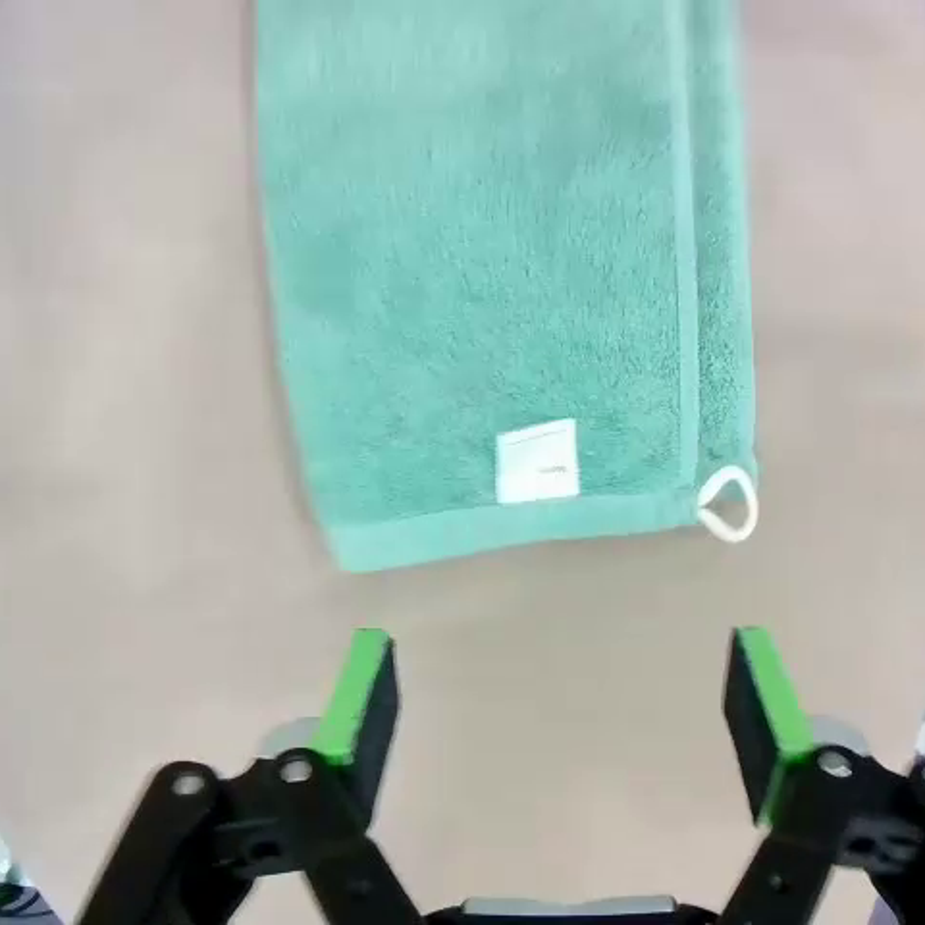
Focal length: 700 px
**Give the depth of the mint-green towel relative to the camera.**
24.2 centimetres

**The small white tag: how wide?**
3.2 centimetres

**Find the distance between the small white tag and the camera.**
27.9 centimetres

